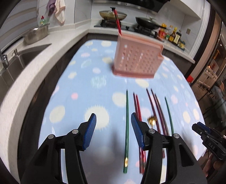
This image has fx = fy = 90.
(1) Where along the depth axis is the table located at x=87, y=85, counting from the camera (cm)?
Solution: The depth is 26.2 cm.
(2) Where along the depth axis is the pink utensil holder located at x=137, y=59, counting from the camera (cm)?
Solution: The depth is 26.6 cm.
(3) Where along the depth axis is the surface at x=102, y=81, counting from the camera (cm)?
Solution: The depth is 28.4 cm.
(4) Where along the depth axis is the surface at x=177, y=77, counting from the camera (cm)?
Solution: The depth is 41.1 cm.
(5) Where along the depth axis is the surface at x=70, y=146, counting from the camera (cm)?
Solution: The depth is 5.4 cm.
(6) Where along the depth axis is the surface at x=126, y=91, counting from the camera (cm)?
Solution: The depth is 27.6 cm.
